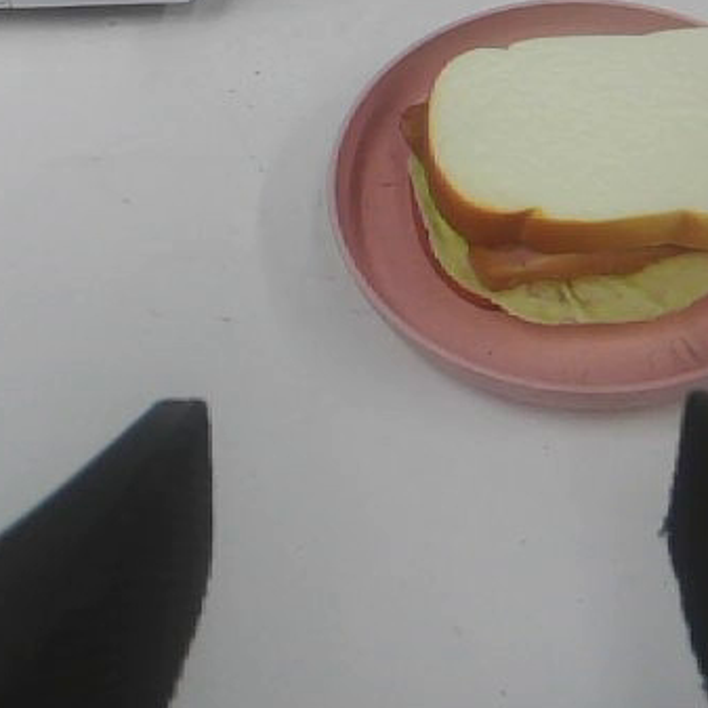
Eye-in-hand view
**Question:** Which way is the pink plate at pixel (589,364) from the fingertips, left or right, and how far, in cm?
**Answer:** right by 6.1 cm

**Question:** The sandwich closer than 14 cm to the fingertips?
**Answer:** no

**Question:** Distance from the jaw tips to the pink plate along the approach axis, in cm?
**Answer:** about 24.5 cm

